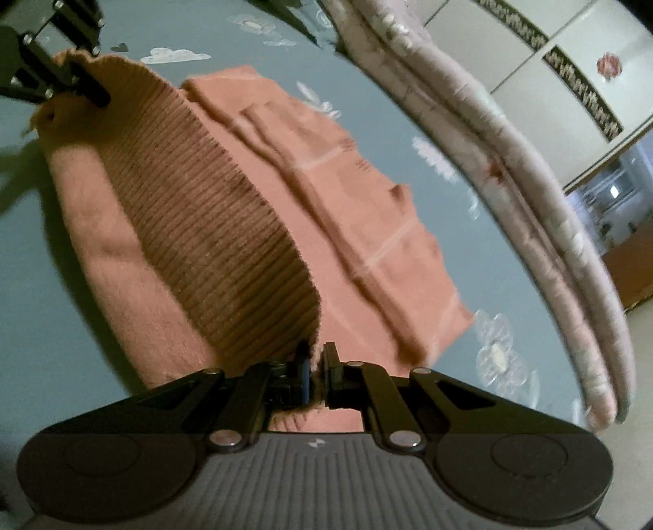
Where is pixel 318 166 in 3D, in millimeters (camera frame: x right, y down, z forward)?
(1, -136, 346)

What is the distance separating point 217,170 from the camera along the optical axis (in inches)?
5.65

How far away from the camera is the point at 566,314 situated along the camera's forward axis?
0.59 meters

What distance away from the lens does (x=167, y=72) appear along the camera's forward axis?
335 mm

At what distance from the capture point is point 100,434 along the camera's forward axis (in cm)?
4.7

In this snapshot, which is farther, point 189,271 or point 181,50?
point 181,50

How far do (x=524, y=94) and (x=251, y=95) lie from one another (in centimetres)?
208.5

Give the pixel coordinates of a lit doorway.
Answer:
(612, 192)

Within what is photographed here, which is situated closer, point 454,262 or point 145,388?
point 145,388

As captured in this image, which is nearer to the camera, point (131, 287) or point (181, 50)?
point (131, 287)

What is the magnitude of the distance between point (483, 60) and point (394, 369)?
230.7 centimetres

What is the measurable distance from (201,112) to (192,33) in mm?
329

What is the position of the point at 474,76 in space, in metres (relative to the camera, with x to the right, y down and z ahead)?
(1.118, -1.457, 1.585)

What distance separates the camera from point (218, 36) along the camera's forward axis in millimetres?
451

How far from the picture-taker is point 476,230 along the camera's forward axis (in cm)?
56.0

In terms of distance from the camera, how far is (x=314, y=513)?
0.117ft

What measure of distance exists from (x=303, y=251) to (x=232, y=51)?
1.512 ft

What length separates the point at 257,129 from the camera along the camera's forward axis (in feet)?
1.10
